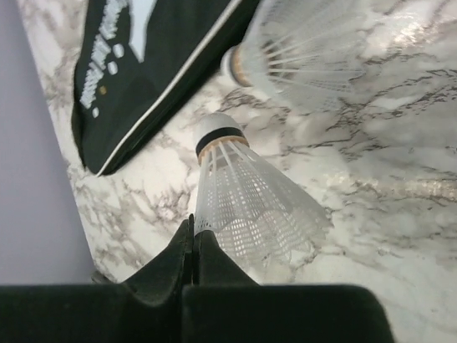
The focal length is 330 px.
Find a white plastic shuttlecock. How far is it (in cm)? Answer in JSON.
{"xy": [297, 51], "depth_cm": 18.8}
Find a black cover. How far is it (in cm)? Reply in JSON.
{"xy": [136, 74], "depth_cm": 30.1}
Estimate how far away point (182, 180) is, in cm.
32.2
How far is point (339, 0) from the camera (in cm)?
16.2
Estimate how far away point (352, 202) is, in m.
0.191
